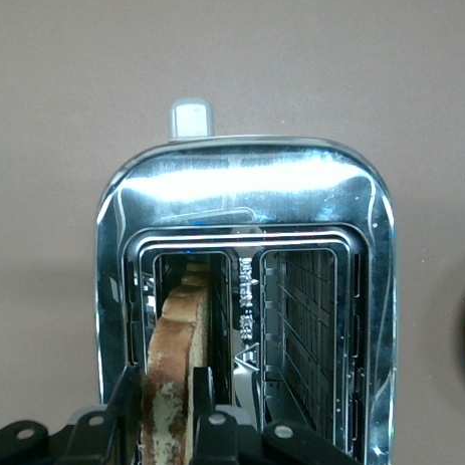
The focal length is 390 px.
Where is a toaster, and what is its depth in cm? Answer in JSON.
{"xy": [286, 217], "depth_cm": 18.4}
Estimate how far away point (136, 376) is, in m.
0.153
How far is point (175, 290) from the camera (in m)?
0.195
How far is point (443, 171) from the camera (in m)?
0.361
